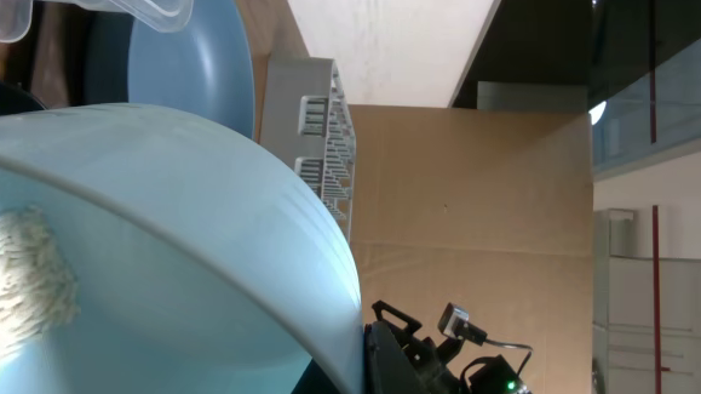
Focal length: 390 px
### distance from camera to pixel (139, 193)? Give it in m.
approximately 0.052 metres

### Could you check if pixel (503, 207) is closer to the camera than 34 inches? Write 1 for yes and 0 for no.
0

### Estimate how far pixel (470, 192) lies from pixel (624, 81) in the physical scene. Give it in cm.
approximately 63.5 centimetres

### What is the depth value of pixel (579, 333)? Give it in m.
approximately 1.050 metres

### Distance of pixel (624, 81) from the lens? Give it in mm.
approximately 1220 millimetres

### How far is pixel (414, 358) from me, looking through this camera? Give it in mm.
approximately 479 millimetres

